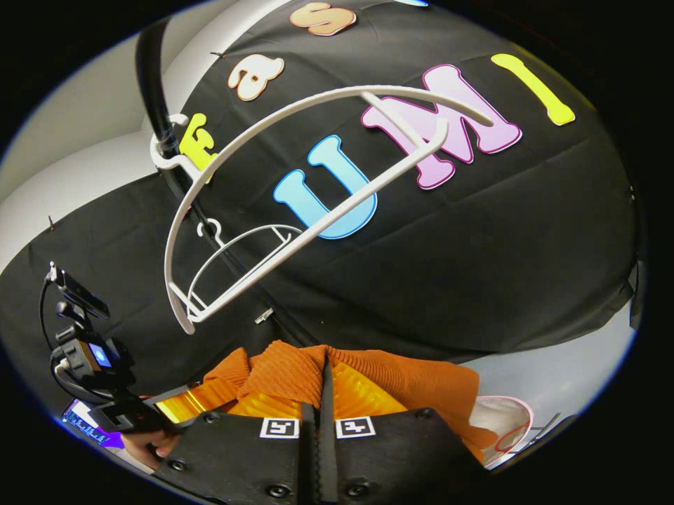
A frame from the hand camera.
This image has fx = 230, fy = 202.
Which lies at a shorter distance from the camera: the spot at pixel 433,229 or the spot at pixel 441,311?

The spot at pixel 433,229

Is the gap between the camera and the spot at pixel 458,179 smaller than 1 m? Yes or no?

Yes

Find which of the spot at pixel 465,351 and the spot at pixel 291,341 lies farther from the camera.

The spot at pixel 291,341

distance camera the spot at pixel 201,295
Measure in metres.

0.996 m

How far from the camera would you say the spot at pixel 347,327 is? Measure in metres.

0.963 m

